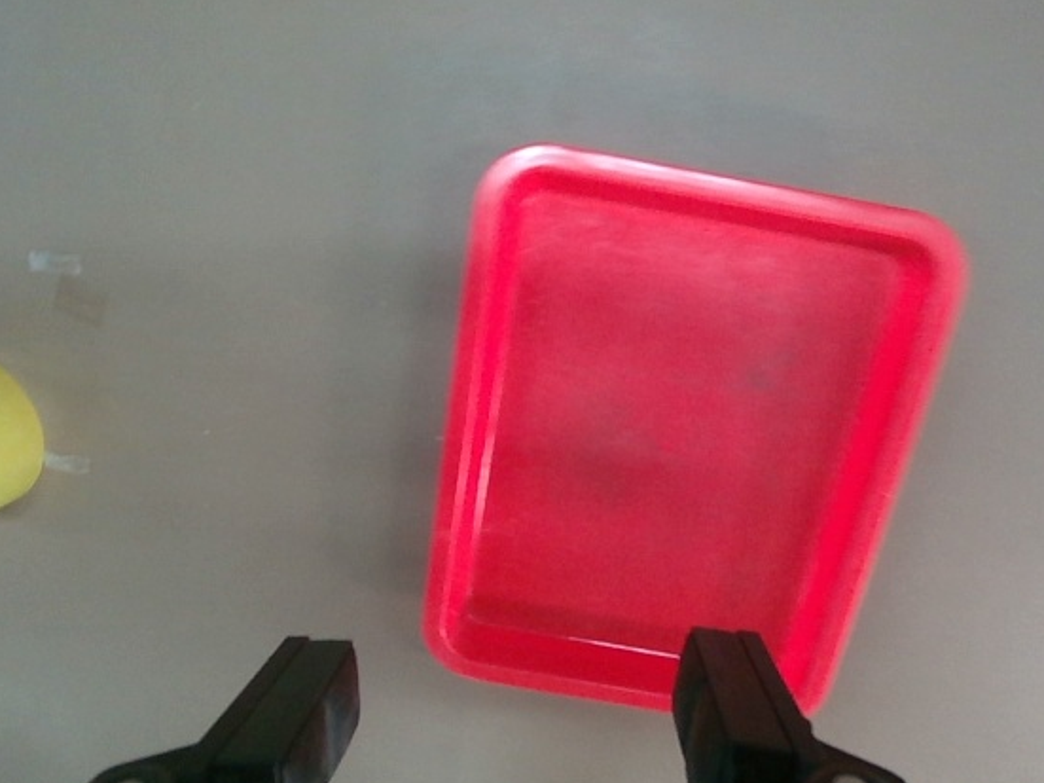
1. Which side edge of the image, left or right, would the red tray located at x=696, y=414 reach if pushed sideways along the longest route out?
left
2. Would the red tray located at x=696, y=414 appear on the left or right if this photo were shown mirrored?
left
